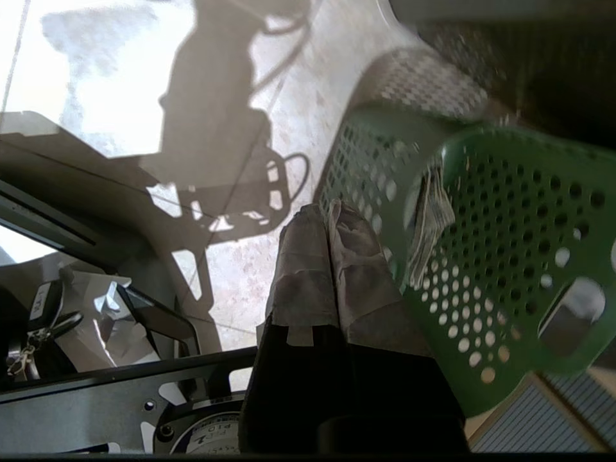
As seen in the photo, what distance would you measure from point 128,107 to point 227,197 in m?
0.198

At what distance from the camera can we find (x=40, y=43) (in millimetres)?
526

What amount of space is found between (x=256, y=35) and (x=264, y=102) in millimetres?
92

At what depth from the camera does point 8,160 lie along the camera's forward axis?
0.573m

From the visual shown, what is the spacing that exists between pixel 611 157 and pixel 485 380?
34.2 cm

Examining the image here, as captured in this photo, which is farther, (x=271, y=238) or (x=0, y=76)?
(x=271, y=238)

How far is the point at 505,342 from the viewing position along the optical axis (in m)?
0.579

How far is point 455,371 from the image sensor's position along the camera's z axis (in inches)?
25.53

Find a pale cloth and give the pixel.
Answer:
[431,218]

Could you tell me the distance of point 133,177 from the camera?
0.626 m

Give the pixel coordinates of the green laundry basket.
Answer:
[520, 256]

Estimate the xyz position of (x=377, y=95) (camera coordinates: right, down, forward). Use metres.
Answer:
(0.110, -0.214, 0.661)

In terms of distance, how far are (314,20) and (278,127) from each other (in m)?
0.160

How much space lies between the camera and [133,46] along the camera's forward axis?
1.814ft

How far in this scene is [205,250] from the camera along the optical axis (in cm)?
70.7

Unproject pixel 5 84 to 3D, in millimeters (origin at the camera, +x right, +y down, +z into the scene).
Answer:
(-405, -197, 535)

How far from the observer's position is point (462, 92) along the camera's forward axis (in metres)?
0.688
